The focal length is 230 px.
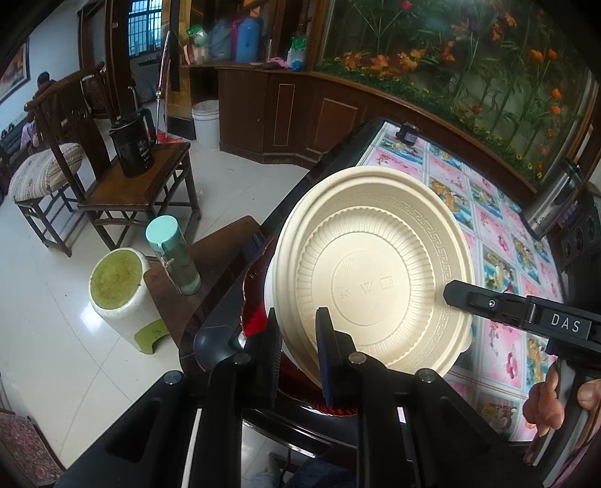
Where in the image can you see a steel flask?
(551, 203)

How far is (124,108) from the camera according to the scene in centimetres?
194.7

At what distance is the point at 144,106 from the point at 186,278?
11.357 feet

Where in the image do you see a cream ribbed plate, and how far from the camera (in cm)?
[369, 277], 15.8 cm

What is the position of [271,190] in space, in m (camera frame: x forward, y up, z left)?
(1.432, 0.407, 0.172)

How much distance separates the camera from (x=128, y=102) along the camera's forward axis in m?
1.90

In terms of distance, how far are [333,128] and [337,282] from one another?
1.46 m

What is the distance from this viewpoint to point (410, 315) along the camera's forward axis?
157 millimetres

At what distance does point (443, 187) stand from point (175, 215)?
125.2cm

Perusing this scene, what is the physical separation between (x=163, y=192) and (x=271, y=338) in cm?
91.4

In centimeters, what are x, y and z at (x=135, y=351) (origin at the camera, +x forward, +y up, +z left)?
(76.5, -42.4, 71.0)

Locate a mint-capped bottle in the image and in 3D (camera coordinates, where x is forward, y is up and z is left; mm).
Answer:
(173, 255), at (367, -1, 219)

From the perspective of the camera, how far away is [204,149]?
1632 mm

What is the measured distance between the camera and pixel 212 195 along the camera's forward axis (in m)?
1.34

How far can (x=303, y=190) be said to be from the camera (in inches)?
14.26

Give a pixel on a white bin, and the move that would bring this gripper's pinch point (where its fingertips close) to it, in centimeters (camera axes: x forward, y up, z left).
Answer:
(207, 130), offset (140.3, 101.3, 71.1)

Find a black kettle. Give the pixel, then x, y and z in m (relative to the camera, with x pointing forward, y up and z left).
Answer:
(133,149), at (0.629, 0.388, 0.607)

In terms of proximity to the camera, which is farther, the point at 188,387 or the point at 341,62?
the point at 341,62

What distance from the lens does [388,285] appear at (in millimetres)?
161

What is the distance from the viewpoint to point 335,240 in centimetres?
15.3

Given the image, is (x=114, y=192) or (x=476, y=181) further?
(x=114, y=192)

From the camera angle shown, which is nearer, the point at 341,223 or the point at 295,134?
the point at 341,223
